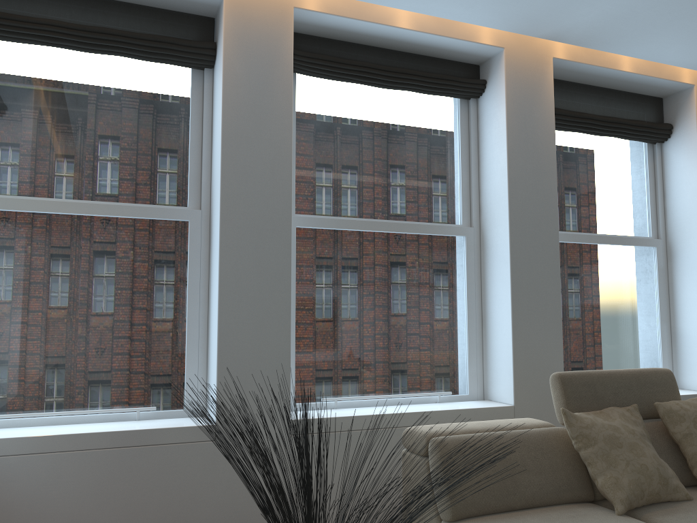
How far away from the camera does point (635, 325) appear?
4628mm

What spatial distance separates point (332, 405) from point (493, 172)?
1864 mm

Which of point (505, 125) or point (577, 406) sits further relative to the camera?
point (505, 125)

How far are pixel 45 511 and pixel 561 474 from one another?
2374mm

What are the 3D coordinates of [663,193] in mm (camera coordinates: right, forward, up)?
(2532, 4856, 550)

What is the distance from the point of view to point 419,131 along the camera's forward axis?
13.6ft

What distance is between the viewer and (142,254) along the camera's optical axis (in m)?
3.36

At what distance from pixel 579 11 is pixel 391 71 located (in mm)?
1161

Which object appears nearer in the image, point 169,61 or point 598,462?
point 598,462

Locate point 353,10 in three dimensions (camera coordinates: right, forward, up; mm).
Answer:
(31, 3609, 1500)

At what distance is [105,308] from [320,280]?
4.06ft

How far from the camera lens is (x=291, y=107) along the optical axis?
341cm

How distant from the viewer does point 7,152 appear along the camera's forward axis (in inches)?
126

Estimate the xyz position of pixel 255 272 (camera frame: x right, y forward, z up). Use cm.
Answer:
(-50, 325, -6)

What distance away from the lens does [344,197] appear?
388cm

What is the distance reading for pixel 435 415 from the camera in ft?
11.7

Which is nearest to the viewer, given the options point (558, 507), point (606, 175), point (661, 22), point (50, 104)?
point (558, 507)

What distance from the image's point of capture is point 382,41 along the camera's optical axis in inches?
153

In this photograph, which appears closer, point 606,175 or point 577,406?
point 577,406

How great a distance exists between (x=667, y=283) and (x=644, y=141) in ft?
3.76

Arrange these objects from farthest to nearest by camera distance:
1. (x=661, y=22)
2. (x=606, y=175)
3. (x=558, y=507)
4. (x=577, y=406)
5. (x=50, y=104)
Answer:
(x=606, y=175) → (x=661, y=22) → (x=50, y=104) → (x=577, y=406) → (x=558, y=507)

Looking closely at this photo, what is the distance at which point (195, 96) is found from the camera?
11.7 ft

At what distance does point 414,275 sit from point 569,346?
1.35 metres
